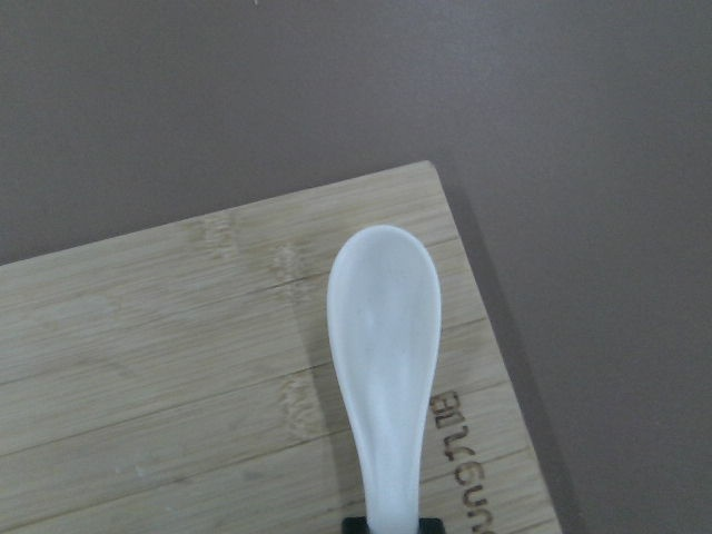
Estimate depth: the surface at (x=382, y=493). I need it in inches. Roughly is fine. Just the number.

6

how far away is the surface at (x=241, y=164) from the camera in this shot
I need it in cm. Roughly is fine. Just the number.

21

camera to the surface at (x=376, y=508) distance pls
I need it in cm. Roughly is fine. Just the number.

14

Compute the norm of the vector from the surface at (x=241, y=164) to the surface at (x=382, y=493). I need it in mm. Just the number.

134

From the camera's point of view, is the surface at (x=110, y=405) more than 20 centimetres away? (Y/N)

N

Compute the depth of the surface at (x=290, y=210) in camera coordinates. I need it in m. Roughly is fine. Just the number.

0.19

